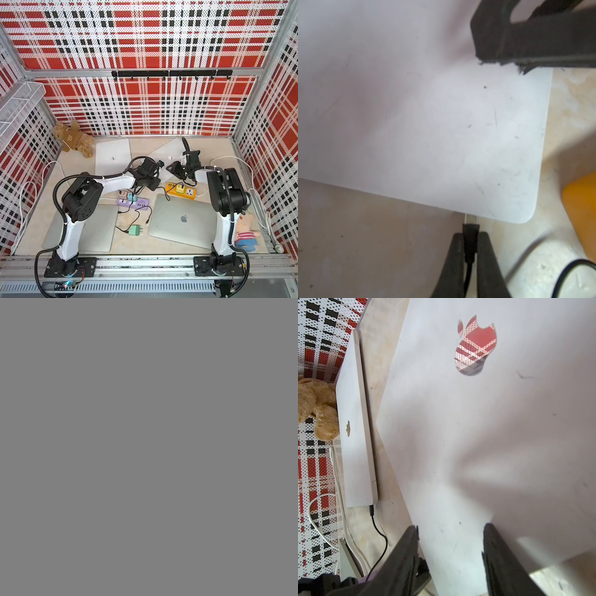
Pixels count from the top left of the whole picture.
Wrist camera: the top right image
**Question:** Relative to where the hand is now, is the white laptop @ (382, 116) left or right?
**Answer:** left

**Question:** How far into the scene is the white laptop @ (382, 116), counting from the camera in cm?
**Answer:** around 9.6 cm

